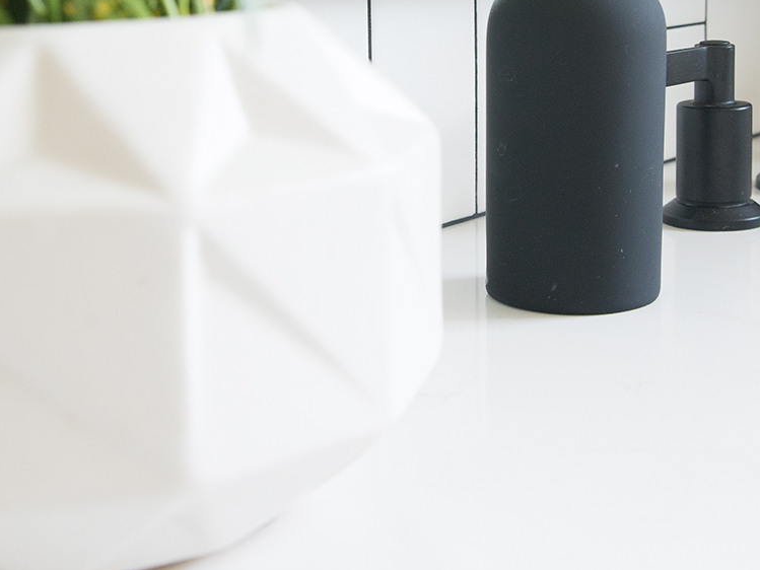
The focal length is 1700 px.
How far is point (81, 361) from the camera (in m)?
0.363
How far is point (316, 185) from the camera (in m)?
0.384
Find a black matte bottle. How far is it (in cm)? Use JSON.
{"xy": [575, 107], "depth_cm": 56.7}
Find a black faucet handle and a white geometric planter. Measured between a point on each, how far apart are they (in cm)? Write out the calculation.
Black faucet handle: at (711, 145), depth ≈ 69.9 cm
White geometric planter: at (16, 291), depth ≈ 35.8 cm
Offset across the image ≈ 18.8 cm
Depth offset = 69.9 − 35.8 = 34.1 cm
Straight-line distance = √(offset across the image² + depth offset²) = √(18.8² + 34.1²) = 38.9 cm
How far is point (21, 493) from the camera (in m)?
0.366
